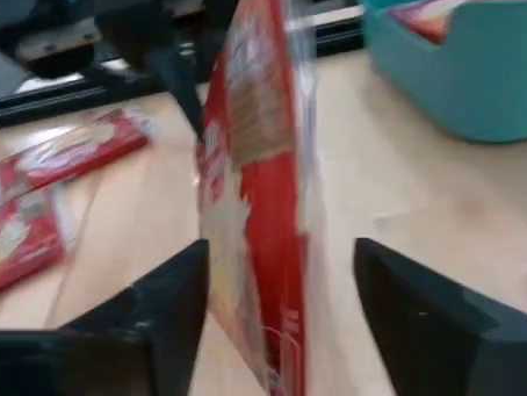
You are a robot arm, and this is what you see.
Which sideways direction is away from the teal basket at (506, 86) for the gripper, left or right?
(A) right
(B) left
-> B
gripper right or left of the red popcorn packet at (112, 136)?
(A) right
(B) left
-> A
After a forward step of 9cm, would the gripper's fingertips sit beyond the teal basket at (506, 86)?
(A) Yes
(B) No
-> B
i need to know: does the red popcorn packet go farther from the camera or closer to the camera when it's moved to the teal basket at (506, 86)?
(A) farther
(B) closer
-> B
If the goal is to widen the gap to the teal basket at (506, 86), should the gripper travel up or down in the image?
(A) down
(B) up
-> A
